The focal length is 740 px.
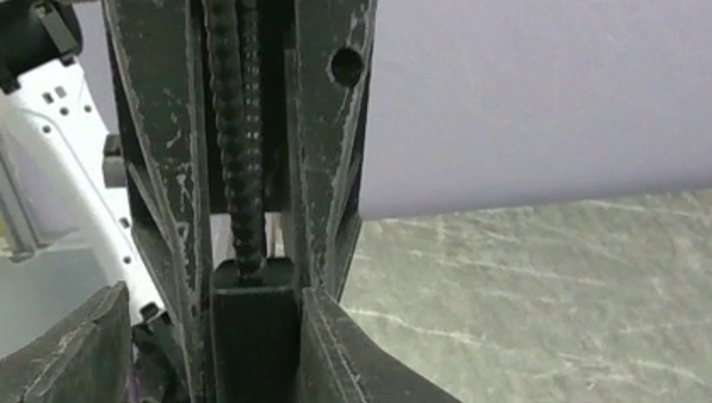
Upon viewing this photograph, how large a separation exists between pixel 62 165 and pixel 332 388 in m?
0.453

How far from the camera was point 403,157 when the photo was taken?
0.815 meters

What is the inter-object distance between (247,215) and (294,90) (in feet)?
0.112

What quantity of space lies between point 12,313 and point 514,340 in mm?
504

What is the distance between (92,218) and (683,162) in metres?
0.635

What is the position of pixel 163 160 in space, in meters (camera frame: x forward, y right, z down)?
(0.163, -0.044, -0.009)

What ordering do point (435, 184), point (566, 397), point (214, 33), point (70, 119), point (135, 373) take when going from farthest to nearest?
1. point (435, 184)
2. point (566, 397)
3. point (135, 373)
4. point (70, 119)
5. point (214, 33)

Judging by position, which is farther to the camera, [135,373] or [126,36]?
[135,373]

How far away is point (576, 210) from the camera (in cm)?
82.0

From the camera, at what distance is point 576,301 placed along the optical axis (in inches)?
28.02

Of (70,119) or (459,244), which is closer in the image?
(70,119)

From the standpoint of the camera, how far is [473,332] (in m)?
0.687

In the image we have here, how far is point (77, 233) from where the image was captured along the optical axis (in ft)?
2.741

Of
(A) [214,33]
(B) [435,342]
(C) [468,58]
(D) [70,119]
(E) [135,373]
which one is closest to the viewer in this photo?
(A) [214,33]

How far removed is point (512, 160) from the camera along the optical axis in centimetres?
82.9

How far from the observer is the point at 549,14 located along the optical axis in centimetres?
73.4

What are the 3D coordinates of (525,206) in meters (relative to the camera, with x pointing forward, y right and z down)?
(0.835, 0.179, 0.006)

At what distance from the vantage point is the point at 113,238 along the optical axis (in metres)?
0.504

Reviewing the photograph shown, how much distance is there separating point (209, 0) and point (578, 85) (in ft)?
2.235

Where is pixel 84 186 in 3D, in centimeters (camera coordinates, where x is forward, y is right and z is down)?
(50.0, -19.2, -1.1)

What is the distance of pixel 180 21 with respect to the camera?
0.160 meters

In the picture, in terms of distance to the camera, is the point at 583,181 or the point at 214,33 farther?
the point at 583,181

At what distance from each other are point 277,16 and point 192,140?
1.37 inches
